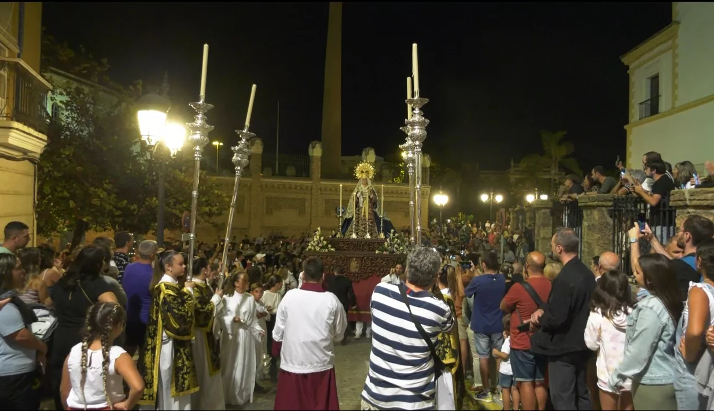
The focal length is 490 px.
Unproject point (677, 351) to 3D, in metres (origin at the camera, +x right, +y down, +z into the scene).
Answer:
(2.28, 1.04, 3.51)

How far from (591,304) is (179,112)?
633 centimetres

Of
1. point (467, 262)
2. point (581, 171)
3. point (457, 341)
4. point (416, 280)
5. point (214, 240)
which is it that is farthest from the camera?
point (581, 171)

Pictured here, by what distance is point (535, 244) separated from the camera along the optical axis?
35.5 feet

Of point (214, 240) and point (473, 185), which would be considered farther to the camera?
point (473, 185)

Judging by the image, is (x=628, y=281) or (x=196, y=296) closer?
(x=628, y=281)

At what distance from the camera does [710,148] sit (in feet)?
44.5

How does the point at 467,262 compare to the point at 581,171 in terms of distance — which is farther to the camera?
the point at 581,171

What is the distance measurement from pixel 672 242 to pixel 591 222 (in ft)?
11.6

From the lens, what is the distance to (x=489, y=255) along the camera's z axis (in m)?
6.11

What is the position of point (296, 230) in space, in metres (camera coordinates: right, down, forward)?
(-3.55, 1.50, 29.02)

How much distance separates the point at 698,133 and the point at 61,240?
2338 cm

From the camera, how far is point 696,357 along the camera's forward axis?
3391mm

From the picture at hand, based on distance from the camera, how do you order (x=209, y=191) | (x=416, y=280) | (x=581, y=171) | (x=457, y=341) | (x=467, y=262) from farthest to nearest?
(x=581, y=171)
(x=209, y=191)
(x=467, y=262)
(x=457, y=341)
(x=416, y=280)

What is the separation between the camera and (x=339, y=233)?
12430 millimetres

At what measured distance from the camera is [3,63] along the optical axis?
8.09m

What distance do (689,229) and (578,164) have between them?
154ft

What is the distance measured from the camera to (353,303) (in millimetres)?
9133

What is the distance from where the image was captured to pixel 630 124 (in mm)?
18781

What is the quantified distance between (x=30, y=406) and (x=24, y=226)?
2.34 m

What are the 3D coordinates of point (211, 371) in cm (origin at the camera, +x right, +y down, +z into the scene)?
(-146, 167, 497)

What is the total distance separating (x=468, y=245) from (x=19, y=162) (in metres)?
10.7

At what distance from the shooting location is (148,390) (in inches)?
178
